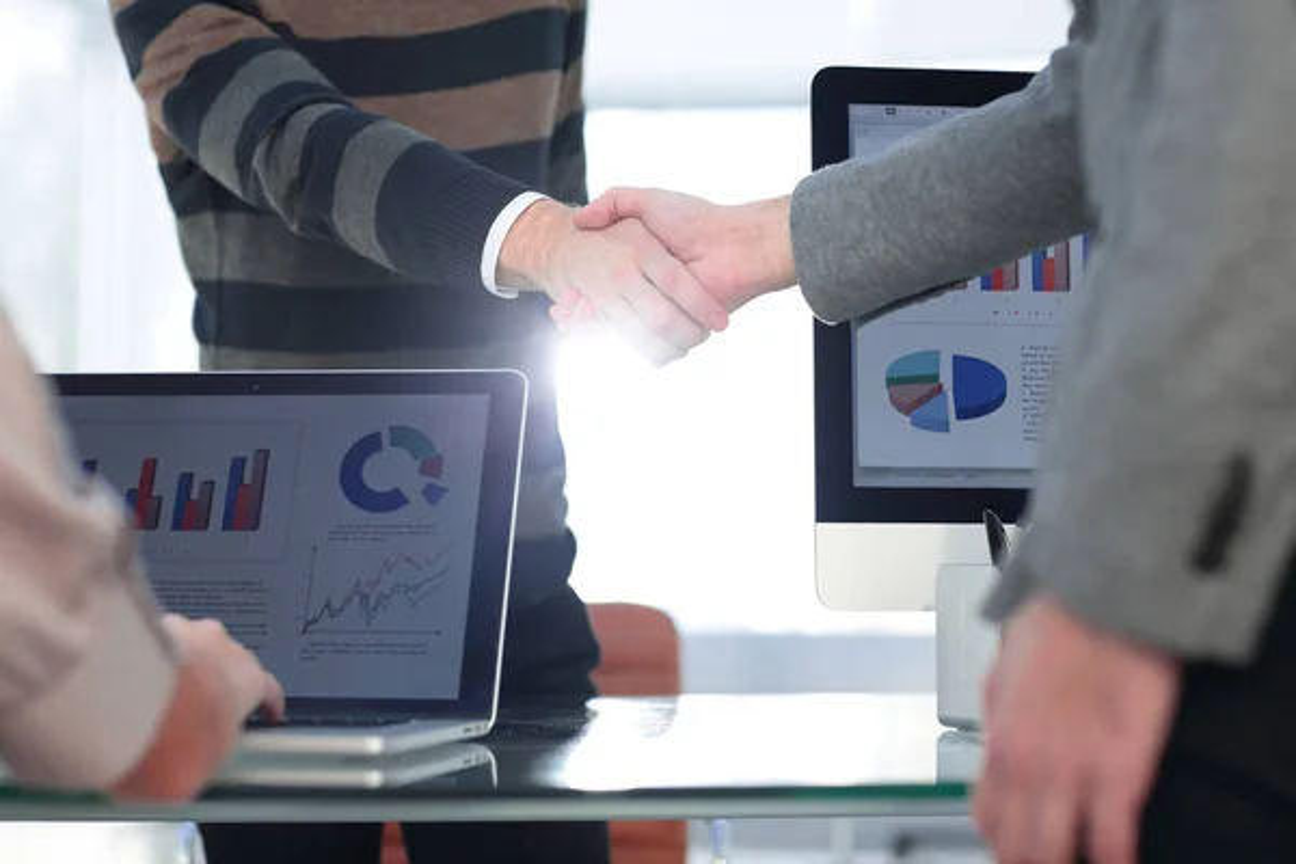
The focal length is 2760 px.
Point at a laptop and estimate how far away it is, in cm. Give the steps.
Pixel: (327, 532)
Opposite edges: (59, 376), (500, 662)
Apparent size = sqrt((500 - 59)^2 + (662 - 376)^2) = 526 px
True size: about 30.7 cm
Distance from the camera = focal length * true size / apparent size = 2760 * 30.7 / 526 = 161.1 cm
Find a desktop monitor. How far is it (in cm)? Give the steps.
Pixel: (925, 374)
Opposite edges: (916, 608), (938, 72)
Apparent size = sqrt((938 - 916)^2 + (608 - 72)^2) = 536 px
True size: about 36.4 cm
Distance from the camera = focal length * true size / apparent size = 2760 * 36.4 / 536 = 187.4 cm
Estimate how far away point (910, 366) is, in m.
1.876
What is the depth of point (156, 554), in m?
1.627
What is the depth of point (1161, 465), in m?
1.022
